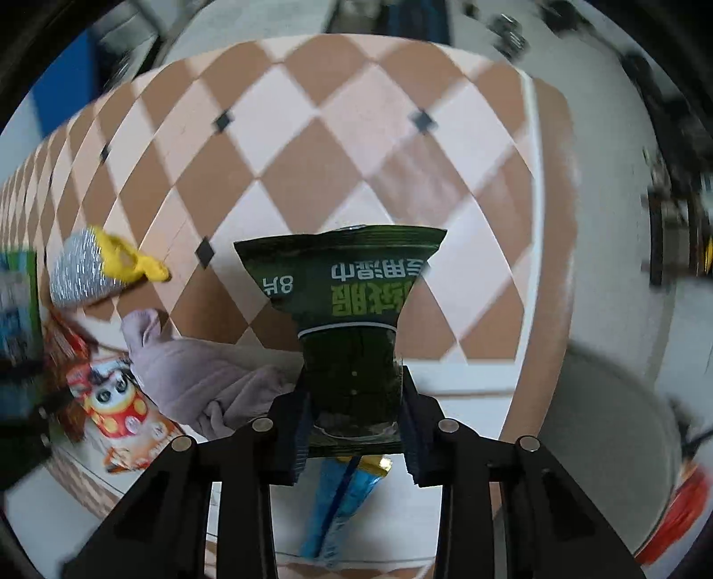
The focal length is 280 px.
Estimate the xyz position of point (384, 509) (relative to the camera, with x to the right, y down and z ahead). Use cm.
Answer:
(2.2, 15.9, 16.5)

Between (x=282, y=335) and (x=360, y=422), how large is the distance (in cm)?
6.8

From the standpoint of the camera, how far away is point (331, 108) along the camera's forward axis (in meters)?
0.120

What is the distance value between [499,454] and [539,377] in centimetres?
11.0

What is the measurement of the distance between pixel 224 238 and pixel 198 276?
0.027 meters

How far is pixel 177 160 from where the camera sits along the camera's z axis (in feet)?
0.412

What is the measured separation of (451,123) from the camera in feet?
0.394

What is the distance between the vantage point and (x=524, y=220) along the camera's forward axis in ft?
0.421

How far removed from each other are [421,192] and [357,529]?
0.253m

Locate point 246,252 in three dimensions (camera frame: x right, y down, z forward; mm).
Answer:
(-38, -17, 89)

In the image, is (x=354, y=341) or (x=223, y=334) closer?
(x=354, y=341)

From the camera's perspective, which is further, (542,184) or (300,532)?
(300,532)

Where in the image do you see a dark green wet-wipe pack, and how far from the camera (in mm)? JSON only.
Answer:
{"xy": [348, 290], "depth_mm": 91}

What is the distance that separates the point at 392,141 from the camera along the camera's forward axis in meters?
0.124

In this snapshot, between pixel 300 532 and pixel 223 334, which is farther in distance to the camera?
pixel 300 532

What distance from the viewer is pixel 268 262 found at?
0.293 ft

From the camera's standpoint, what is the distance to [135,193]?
5.09 inches

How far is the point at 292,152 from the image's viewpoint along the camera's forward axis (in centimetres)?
12.6
